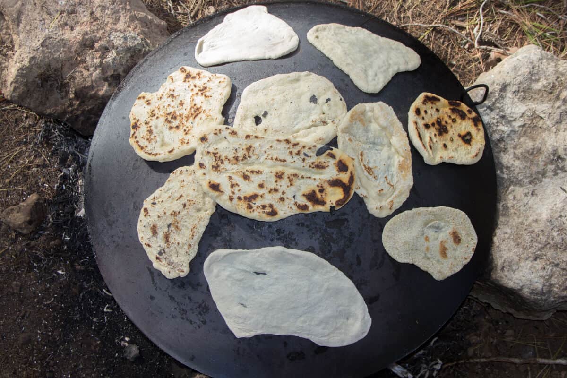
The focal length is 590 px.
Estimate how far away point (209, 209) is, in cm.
71.1
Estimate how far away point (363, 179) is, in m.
0.71
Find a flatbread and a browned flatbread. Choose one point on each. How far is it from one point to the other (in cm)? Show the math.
Flatbread: pixel (286, 295), depth: about 70.6 cm
Browned flatbread: pixel (445, 130), depth: about 76.2 cm
Difference in the image plane: about 28.8 cm
Depth difference = 76.2 - 70.6 = 5.6 cm
Straight-line distance = sqrt(difference in the image plane^2 + depth difference^2) = sqrt(28.8^2 + 5.6^2) = 29.3 cm
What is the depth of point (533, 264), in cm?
86.0
